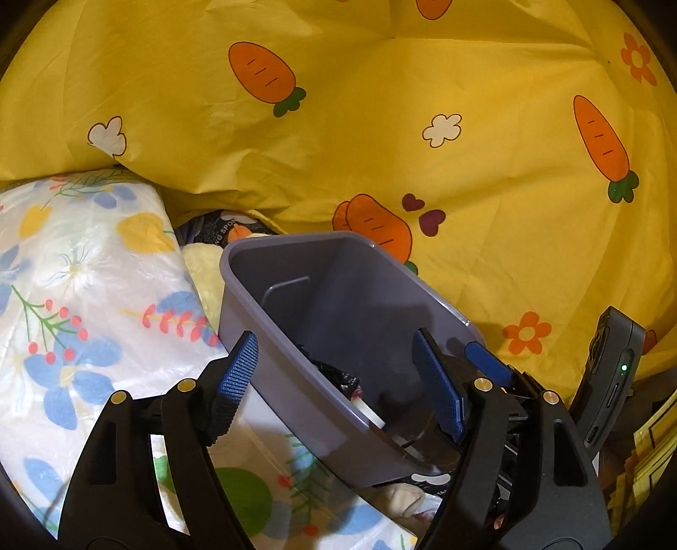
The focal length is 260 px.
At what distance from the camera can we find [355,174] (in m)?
0.437

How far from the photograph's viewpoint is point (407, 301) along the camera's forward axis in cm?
33.0

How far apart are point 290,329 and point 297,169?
305 mm

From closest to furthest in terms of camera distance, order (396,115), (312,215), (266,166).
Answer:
(396,115) → (266,166) → (312,215)

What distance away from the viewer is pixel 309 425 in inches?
6.10

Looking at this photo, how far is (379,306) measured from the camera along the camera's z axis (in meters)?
0.353

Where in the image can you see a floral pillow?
(85, 275)

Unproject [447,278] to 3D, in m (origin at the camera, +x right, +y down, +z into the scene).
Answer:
(0.189, 0.015, 0.406)

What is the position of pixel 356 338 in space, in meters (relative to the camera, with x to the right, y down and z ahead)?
(0.033, 0.105, 0.380)

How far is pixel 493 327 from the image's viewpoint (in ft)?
1.194

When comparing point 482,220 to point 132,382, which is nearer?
point 132,382

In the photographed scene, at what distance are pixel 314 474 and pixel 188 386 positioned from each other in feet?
0.474

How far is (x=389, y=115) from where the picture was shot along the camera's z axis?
14.86 inches

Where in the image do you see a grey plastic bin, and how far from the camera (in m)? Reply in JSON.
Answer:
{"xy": [339, 287], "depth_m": 0.374}

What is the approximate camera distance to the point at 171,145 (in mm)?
289

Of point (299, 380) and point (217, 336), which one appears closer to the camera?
point (299, 380)

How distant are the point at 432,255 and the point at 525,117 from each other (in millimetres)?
281

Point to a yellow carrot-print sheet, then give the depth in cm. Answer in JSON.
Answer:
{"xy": [381, 105], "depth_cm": 38.0}

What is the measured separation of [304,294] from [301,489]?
0.773 ft

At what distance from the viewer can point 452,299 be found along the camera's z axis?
407 mm
